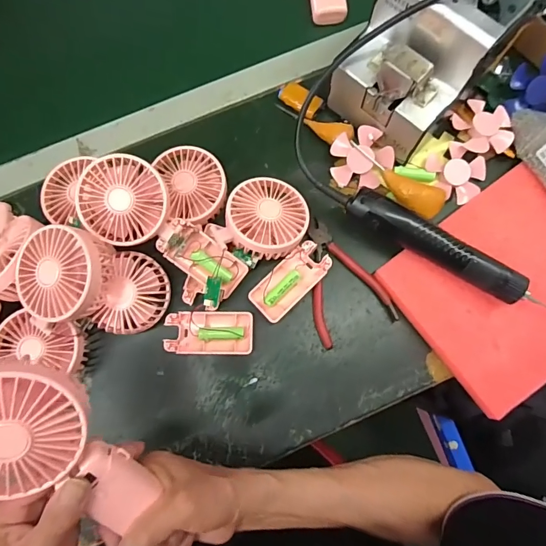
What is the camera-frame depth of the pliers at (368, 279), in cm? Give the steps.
Edges: (312, 218), (397, 320)
True span parallel to the image plane ≈ 15.3 cm
Apparent span = sqrt((397 - 312)^2 + (320 - 218)^2) = 133 px
Focal length ≈ 400 px
Distance from the camera = focal length * true span / apparent span = 400 * 15.3 / 133 = 46.0 cm
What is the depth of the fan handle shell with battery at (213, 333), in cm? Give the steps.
Edges: (163, 340), (253, 339)
True span parallel to the image plane ≈ 10.0 cm
Apparent span = sqrt((253 - 163)^2 + (340 - 339)^2) = 90 px
Distance from the camera = focal length * true span / apparent span = 400 * 10.0 / 90 = 44.4 cm
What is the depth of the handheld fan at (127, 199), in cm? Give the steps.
Edges: (75, 199), (168, 199)
True span parallel to the image plane ≈ 9.6 cm
Apparent span = 168 - 75 = 93 px
Distance from the camera = focal length * true span / apparent span = 400 * 9.6 / 93 = 41.3 cm
